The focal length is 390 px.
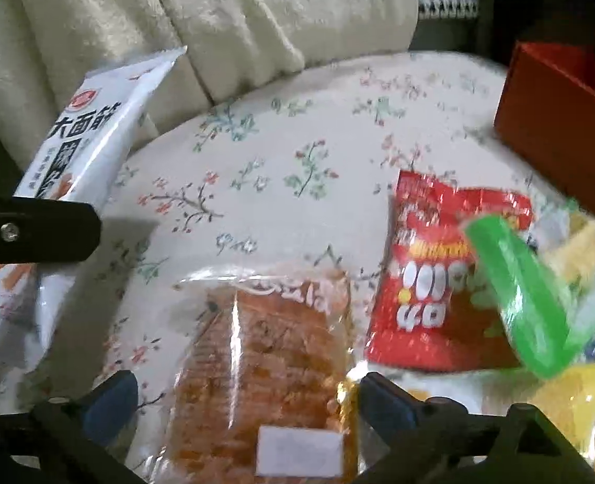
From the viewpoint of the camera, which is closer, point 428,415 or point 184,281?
point 428,415

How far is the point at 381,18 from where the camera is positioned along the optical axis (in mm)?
284

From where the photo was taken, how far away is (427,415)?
0.087m

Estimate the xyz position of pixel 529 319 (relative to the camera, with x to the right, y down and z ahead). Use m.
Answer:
(0.087, 0.026, 0.125)

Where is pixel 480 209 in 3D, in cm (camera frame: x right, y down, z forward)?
(9.3, -1.8, 18.4)

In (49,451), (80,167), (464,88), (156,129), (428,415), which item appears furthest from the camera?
(464,88)

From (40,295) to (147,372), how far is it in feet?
0.268

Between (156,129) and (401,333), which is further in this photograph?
(156,129)

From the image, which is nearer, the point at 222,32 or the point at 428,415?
the point at 428,415

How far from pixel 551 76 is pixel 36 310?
28.1 cm

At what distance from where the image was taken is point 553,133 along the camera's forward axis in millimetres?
205

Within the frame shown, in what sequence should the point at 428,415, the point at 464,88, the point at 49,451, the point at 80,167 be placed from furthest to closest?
the point at 464,88, the point at 80,167, the point at 428,415, the point at 49,451

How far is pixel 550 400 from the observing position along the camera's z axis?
0.119m

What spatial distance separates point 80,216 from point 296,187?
5.49 inches

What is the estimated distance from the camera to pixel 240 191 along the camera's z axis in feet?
0.751

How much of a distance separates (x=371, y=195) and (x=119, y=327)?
154 millimetres

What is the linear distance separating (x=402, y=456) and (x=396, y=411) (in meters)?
0.034

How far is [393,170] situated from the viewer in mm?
230

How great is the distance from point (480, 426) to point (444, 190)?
0.143 meters

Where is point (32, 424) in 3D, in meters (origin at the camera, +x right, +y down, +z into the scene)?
(-0.060, 0.040, 0.067)

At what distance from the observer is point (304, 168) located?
23.6cm

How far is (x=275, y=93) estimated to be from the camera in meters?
0.283

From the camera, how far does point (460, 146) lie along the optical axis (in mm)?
246
